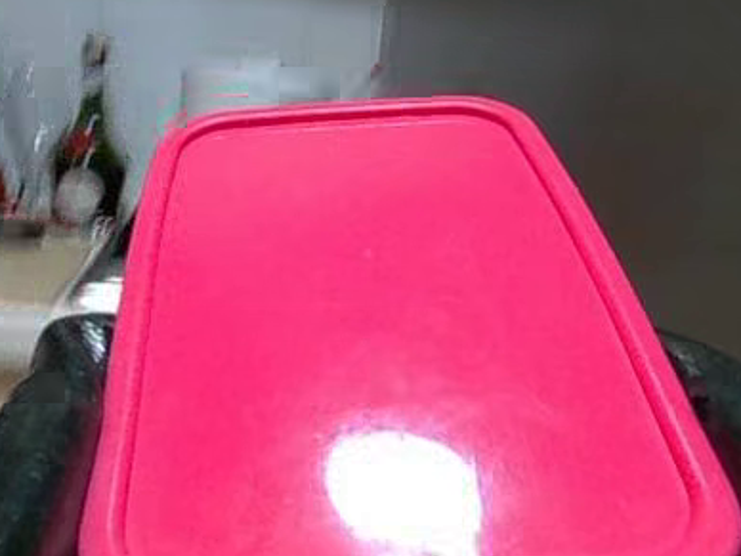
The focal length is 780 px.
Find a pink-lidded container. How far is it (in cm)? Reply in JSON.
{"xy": [413, 503], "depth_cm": 6.6}
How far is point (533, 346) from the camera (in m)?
0.078
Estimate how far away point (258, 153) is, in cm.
10.7
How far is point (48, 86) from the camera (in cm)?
94.1
